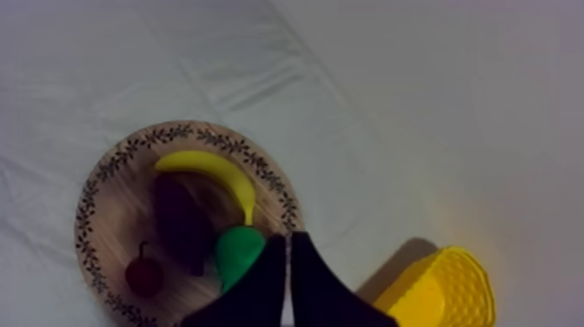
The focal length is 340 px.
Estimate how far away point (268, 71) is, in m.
0.528
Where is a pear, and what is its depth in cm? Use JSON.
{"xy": [238, 253], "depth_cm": 36.9}
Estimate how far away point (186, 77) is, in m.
0.475
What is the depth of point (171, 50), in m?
0.478
